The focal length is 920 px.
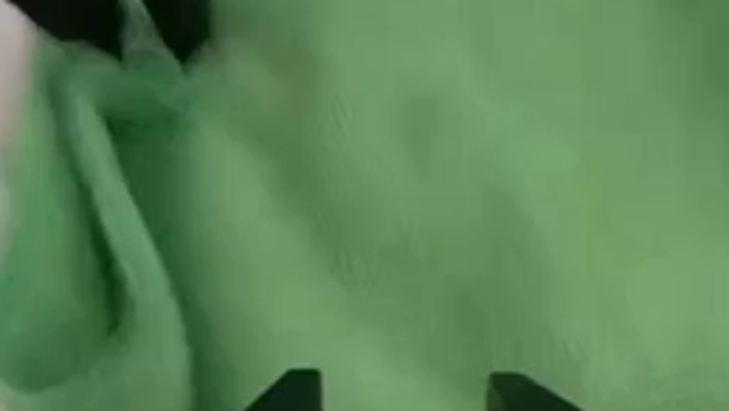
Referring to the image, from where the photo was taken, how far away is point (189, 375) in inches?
5.95

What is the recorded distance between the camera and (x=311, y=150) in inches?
6.64

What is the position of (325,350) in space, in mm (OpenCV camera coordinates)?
(-7, 24, 151)

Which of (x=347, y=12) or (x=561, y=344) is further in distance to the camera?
(x=347, y=12)

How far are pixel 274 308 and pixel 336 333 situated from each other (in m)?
0.012

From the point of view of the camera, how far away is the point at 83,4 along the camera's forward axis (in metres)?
0.185

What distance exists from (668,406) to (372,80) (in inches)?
3.08

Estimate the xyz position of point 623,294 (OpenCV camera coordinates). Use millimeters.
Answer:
(39, 14, 141)

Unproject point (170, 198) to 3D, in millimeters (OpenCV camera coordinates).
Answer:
(-37, -1, 171)

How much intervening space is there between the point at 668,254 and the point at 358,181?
5.3cm

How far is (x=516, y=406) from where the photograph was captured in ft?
0.319

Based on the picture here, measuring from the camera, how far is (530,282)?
0.479 feet

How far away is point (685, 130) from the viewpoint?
0.495 ft

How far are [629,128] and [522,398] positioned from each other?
0.230ft

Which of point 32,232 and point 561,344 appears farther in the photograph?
point 32,232

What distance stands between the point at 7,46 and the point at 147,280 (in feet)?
0.276

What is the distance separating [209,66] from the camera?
0.185 meters

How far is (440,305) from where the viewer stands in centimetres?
14.9

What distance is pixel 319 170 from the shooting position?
0.546 ft

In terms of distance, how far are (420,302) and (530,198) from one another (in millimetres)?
25
